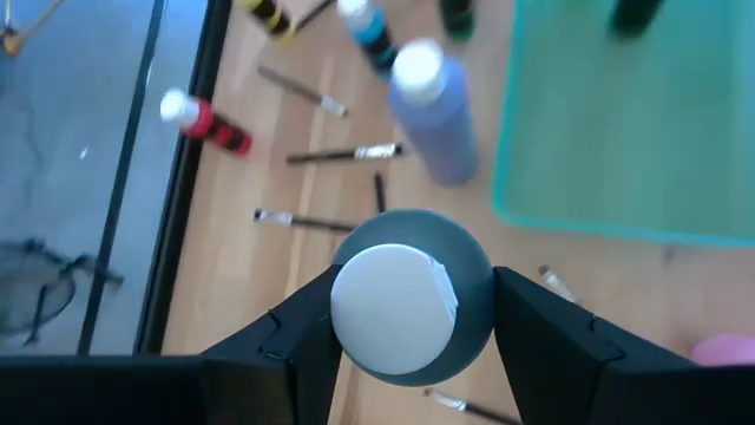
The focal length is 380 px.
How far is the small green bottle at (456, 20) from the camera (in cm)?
35.6
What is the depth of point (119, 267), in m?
1.580
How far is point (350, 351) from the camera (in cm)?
8.6
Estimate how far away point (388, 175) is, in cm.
38.1
